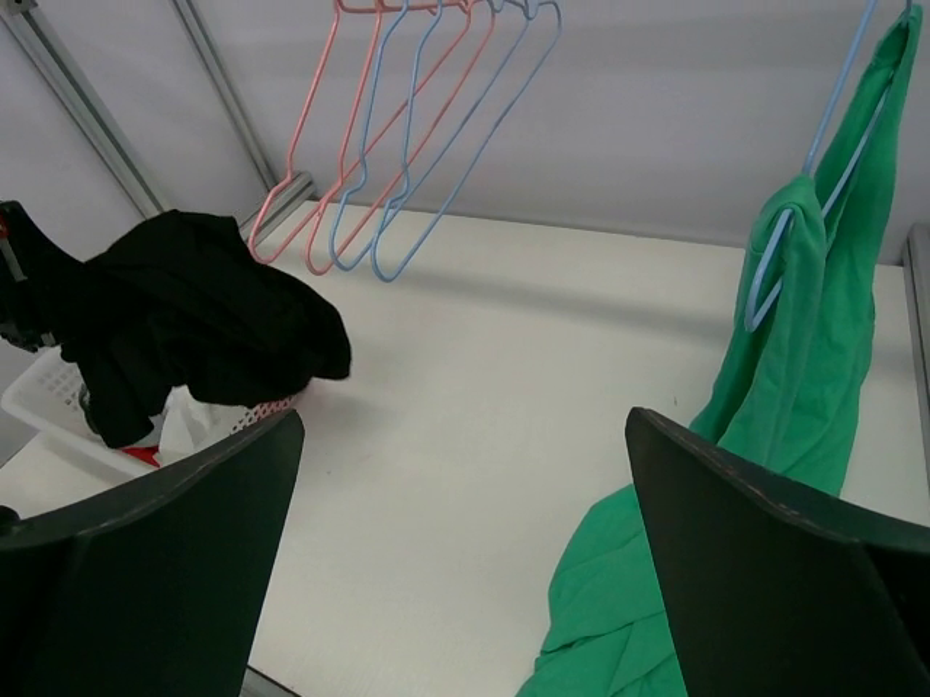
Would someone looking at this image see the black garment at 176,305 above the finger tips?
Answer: Yes.
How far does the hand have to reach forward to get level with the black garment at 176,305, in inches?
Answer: Approx. 8.1 inches.
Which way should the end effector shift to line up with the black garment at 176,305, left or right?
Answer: Left.
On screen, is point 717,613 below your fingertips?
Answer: Yes.
